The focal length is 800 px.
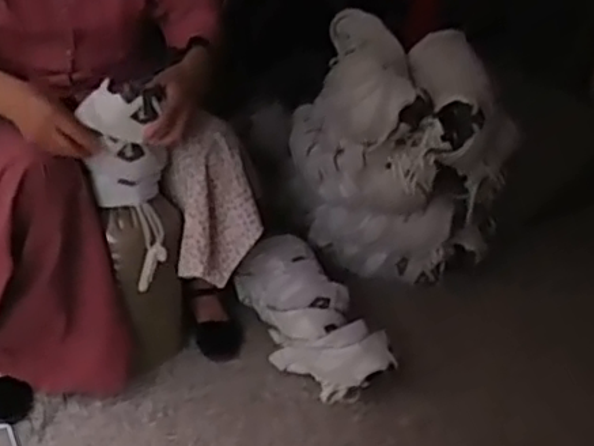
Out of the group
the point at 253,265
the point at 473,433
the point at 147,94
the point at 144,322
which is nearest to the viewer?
the point at 147,94

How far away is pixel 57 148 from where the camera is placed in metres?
1.222

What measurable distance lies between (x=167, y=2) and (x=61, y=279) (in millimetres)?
560

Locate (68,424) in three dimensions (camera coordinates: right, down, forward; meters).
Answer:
(-0.380, 0.336, 1.308)

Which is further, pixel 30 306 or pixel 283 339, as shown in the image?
pixel 283 339

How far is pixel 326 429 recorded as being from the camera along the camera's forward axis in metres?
1.315

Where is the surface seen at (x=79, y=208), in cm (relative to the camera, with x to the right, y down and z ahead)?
(-34.2, -2.0, 127.9)

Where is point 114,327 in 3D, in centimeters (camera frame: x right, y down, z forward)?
(-30.9, 17.8, 135.4)

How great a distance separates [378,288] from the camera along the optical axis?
5.618 feet

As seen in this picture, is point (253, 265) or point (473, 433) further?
point (473, 433)

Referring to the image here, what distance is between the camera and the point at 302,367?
1451mm

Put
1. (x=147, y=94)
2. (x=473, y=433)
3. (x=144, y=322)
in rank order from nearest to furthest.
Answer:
(x=147, y=94) < (x=144, y=322) < (x=473, y=433)

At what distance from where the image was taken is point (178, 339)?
4.743 feet

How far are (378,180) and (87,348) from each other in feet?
2.173

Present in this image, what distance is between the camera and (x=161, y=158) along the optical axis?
4.353 feet

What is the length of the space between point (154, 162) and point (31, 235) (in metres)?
0.226

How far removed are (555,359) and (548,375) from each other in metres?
0.045

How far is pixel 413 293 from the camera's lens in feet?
5.867

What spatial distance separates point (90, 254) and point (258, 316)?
0.420m

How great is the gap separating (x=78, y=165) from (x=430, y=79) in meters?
0.862

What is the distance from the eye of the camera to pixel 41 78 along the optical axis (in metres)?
1.441

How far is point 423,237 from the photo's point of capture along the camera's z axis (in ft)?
5.666

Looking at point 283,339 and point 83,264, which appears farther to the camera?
point 283,339
